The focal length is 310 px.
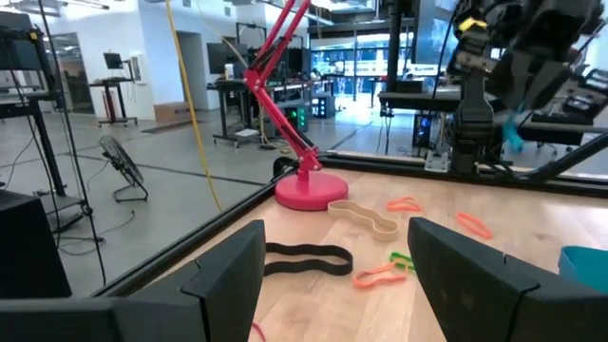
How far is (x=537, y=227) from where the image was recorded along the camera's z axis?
0.49 m

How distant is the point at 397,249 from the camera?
17.02 inches

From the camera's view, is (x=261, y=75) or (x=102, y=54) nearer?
(x=261, y=75)

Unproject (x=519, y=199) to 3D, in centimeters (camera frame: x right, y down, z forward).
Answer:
(41.0, 4.9, 58.9)

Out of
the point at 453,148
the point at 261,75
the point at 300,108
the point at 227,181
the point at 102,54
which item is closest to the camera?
the point at 261,75

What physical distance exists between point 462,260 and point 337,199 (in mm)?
503

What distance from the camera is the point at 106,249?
1.87 m

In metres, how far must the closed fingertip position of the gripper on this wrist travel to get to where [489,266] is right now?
0.05

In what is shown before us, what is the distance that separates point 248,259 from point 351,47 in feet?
16.23

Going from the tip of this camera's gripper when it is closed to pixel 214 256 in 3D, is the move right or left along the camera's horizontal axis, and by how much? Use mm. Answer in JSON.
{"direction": "left", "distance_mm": 33}

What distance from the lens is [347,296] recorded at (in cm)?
34.3

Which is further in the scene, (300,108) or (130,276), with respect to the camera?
(300,108)

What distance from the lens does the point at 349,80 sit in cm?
470.3

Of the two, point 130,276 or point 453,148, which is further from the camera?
point 453,148

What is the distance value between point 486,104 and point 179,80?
6083 mm

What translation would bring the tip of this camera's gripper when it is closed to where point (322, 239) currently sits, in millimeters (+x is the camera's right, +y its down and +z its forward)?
(14, 79, 350)

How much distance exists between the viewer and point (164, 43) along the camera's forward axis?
5505 millimetres

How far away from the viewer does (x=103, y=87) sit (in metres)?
5.21

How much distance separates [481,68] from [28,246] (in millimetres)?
1777

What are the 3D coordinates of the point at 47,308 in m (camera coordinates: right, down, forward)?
(-0.029, 0.015, 0.035)

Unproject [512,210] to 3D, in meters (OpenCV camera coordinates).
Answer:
(0.370, 0.065, 0.548)

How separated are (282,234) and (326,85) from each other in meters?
4.57

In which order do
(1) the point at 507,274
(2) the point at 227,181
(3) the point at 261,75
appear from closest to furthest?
1. (1) the point at 507,274
2. (3) the point at 261,75
3. (2) the point at 227,181

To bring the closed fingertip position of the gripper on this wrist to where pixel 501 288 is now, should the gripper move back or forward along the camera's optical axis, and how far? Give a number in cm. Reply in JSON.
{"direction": "back", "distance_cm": 4.8}

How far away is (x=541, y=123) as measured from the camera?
3.318ft

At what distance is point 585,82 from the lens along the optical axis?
0.36 metres

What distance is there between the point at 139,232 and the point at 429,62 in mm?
2019
